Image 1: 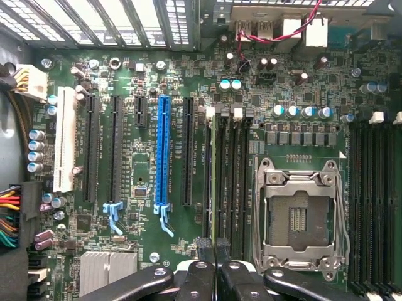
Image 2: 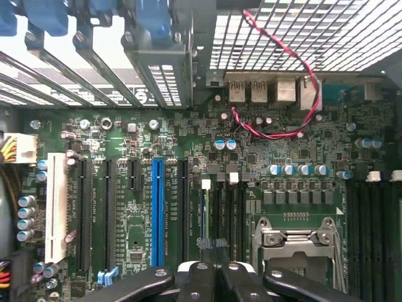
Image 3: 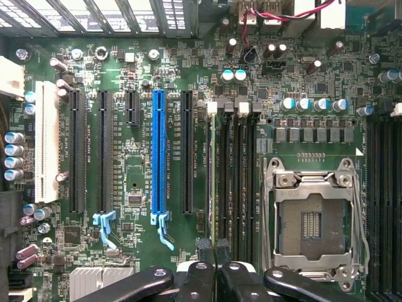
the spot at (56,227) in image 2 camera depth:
19.4 centimeters
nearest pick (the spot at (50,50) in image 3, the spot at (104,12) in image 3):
The spot at (104,12) in image 3
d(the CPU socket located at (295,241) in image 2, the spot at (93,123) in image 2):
19.5 centimeters
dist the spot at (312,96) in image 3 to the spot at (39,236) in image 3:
23.6 centimeters
